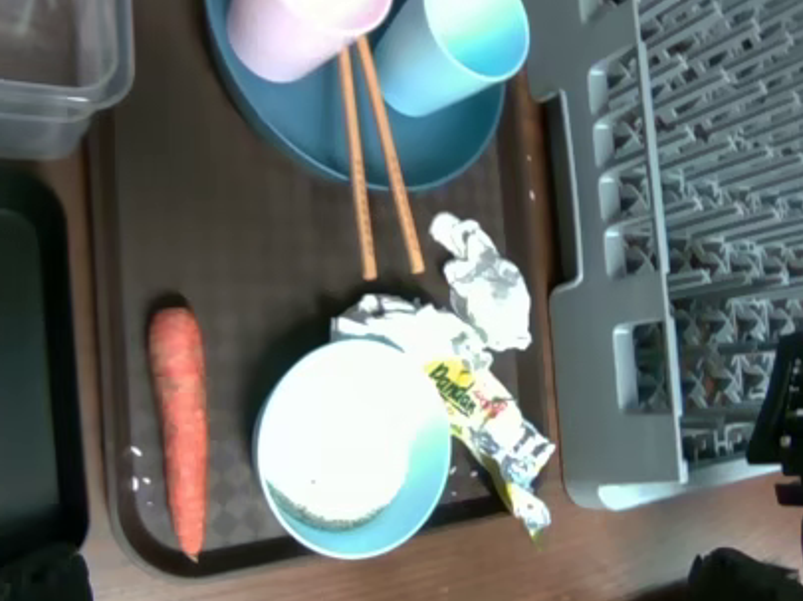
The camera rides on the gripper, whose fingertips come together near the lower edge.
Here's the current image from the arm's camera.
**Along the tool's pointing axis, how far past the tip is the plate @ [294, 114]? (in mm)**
351mm.

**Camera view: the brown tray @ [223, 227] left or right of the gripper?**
Left.

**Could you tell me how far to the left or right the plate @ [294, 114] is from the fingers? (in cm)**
Left by 5.9cm.

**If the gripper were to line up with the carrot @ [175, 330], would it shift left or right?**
Left.

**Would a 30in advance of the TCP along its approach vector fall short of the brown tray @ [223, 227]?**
No.

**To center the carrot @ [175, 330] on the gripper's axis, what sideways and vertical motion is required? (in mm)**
Left by 110mm, then down by 62mm.

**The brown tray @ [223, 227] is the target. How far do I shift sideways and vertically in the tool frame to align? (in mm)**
Left by 97mm, then down by 26mm.

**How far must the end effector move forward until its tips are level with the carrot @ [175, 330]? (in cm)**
23.1cm.

